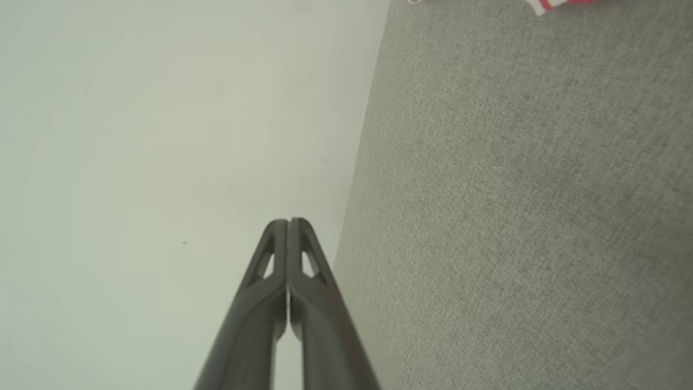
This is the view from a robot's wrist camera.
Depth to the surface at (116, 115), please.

The surface at (116, 115) sits about 48.9 centimetres away.

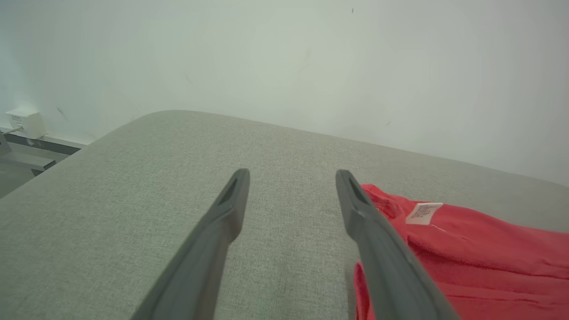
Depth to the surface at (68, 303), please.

The surface at (68, 303) sits about 14.6 centimetres away.

